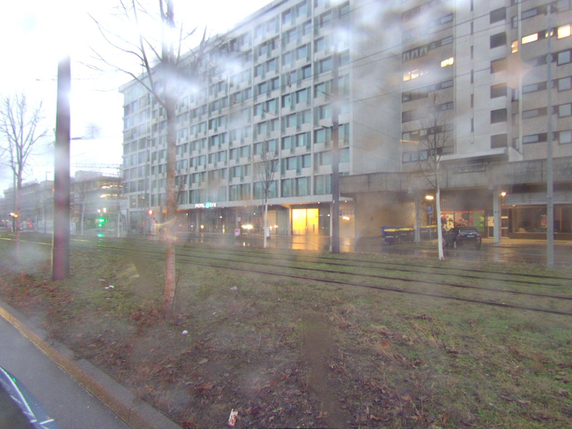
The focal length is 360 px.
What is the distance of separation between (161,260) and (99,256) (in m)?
4.00

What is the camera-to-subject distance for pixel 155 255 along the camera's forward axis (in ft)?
50.6

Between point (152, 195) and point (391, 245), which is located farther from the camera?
point (152, 195)

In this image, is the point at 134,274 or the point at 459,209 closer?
the point at 134,274

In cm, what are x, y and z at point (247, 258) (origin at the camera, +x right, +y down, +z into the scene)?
(-150, 169, 1423)

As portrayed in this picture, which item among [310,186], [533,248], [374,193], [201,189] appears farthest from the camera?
[201,189]

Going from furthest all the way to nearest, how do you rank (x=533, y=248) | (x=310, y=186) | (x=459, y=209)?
(x=310, y=186), (x=459, y=209), (x=533, y=248)

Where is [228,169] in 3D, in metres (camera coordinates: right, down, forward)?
(-9.05, -6.92, 56.46)

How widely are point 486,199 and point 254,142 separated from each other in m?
31.4

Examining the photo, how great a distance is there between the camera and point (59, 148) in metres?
8.71

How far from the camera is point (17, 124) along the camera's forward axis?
1233 centimetres

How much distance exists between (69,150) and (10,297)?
3644 mm

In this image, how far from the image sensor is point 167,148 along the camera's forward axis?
229 ft

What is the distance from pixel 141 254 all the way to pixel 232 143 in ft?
137

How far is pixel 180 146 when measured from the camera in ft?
220

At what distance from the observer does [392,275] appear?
9336 mm

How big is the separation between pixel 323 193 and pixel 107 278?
1400 inches

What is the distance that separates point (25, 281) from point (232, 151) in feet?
164

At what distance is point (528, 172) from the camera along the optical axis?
27550 millimetres

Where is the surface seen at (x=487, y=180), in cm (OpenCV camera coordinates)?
(1716, -287, 2966)

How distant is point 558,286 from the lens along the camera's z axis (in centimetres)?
754

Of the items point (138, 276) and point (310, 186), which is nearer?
point (138, 276)

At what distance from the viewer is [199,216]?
6575cm
